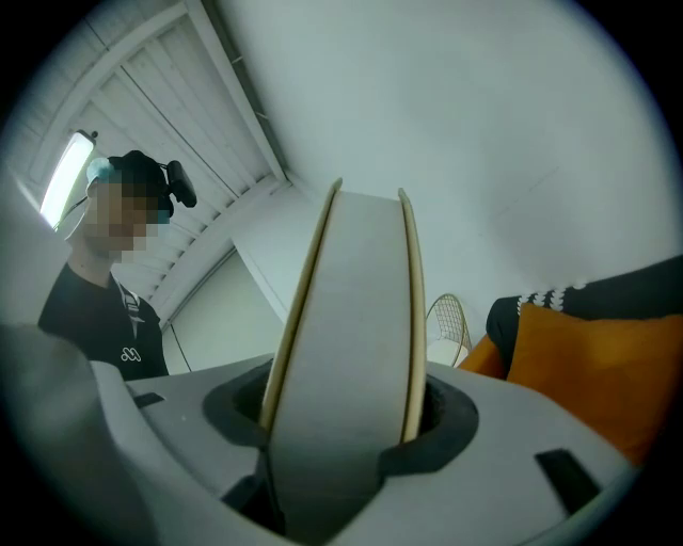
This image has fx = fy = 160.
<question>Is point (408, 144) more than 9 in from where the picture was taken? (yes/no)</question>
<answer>yes</answer>
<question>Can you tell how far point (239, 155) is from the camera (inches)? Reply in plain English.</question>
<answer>Point (239, 155) sits 56.6 in from the camera.</answer>
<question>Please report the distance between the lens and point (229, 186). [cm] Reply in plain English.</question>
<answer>Measured from the camera, point (229, 186) is 164.2 cm away.</answer>
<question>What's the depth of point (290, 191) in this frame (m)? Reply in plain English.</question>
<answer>In this image, the depth of point (290, 191) is roughly 1.837 m.</answer>
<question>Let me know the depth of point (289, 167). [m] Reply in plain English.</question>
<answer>In camera coordinates, point (289, 167) has a depth of 1.760 m.</answer>
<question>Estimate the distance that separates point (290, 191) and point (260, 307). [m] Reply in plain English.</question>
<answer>distance from point (290, 191) to point (260, 307) is roughly 1.455 m</answer>
